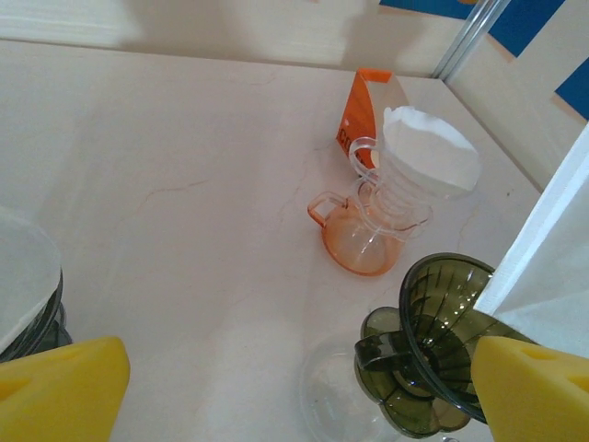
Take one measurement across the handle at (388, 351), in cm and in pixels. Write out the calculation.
Real size ≈ 2.8 cm
Edge pixels: (357, 358), (406, 348)
Apparent size = √((406 − 357)² + (358 − 348)²) = 50 px
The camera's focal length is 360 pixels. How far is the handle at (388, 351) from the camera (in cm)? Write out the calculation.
Depth = focal length × real size ÷ apparent size = 360 × 2.8 ÷ 50 = 20.2 cm
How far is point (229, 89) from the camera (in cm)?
59.0
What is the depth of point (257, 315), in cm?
37.4
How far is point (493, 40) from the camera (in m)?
0.79
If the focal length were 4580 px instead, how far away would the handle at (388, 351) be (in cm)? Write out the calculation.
Depth = focal length × real size ÷ apparent size = 4580 × 2.8 ÷ 50 = 256.5 cm
